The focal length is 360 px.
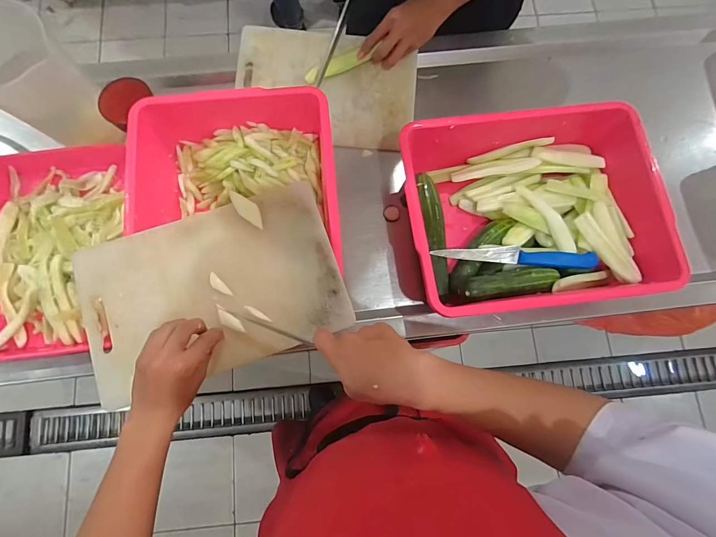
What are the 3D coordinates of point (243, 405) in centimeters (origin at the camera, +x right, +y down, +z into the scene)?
(-45.1, 53.8, 140.8)

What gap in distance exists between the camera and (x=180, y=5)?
1.727 meters

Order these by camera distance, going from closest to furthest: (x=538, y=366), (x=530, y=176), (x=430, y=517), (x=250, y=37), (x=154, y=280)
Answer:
(x=430, y=517) → (x=154, y=280) → (x=530, y=176) → (x=250, y=37) → (x=538, y=366)

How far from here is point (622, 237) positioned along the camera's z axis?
0.582 m

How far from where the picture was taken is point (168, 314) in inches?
19.53

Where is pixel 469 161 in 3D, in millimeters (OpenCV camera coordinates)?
(205, -197, 662)

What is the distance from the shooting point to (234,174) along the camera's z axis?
632mm

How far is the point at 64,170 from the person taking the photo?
676 millimetres

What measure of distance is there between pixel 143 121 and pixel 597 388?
68.71 inches

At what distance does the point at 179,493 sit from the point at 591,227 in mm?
1539

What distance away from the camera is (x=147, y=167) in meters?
0.581

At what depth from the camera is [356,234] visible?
2.207 feet

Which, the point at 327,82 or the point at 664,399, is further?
the point at 664,399

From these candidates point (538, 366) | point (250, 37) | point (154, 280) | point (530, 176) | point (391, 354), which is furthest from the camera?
point (538, 366)

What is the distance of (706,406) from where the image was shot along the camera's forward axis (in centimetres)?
147.8

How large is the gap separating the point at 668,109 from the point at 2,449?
2.359 meters

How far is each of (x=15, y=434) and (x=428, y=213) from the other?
1.759 m

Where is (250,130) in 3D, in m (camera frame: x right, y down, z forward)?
(-0.190, -0.245, 0.636)

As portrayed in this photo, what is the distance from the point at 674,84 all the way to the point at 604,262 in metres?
0.551

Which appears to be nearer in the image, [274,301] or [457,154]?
[274,301]

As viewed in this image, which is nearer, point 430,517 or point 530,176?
point 430,517

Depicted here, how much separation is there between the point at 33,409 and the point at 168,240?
141.2cm

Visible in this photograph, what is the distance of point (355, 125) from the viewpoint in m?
0.702
